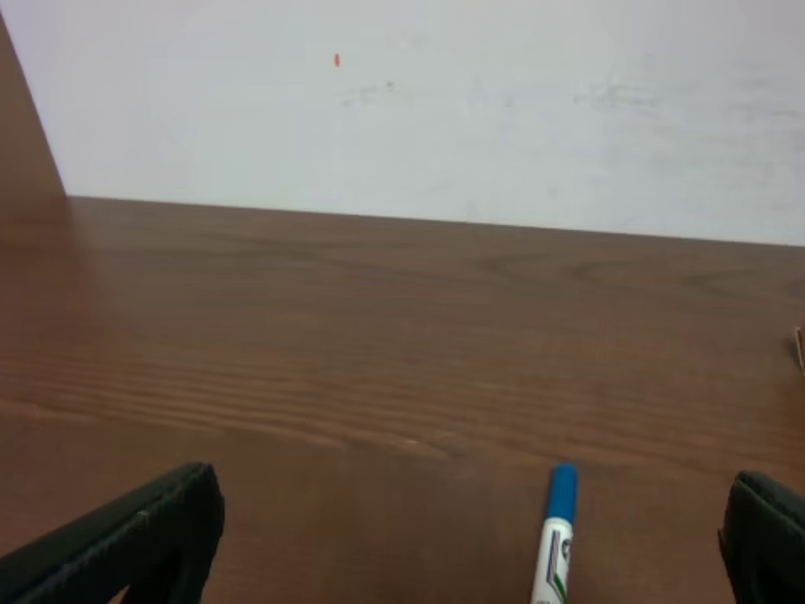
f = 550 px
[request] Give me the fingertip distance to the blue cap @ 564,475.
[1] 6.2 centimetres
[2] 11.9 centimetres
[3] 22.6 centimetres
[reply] 3
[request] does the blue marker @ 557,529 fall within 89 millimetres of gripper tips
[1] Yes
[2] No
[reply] 2
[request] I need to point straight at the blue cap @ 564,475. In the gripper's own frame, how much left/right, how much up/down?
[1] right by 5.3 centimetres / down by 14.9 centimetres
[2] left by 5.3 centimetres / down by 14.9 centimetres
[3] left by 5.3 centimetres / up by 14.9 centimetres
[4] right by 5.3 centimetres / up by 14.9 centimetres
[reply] 1
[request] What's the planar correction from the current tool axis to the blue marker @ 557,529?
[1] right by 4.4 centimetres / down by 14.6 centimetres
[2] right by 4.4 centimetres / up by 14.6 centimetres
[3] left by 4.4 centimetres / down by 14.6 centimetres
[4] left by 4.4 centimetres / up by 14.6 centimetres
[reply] 1
